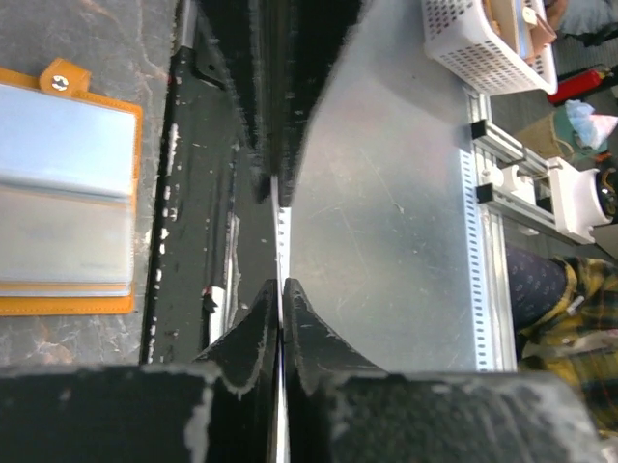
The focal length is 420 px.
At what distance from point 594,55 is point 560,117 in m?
1.007

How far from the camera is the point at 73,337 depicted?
0.268m

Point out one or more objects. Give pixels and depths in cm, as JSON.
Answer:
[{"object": "card holder", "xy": [45, 305], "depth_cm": 25.5}]

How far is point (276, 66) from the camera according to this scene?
97mm

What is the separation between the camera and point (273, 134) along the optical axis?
0.112 metres

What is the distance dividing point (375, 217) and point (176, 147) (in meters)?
0.250

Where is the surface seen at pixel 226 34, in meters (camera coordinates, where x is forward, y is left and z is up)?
(0.090, 0.018, 0.043)

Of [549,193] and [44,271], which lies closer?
[44,271]

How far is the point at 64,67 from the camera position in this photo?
278 millimetres

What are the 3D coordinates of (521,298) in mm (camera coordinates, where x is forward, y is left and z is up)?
(842, -418, -133)

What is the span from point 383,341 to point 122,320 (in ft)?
0.941

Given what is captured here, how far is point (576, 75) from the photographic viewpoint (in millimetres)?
3295

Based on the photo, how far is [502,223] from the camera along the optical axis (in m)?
0.719

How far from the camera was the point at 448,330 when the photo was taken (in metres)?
0.559

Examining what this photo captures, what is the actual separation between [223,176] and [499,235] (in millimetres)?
517

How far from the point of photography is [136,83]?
0.330 metres

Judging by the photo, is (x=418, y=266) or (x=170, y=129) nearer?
(x=170, y=129)

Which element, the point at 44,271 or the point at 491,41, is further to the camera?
the point at 491,41
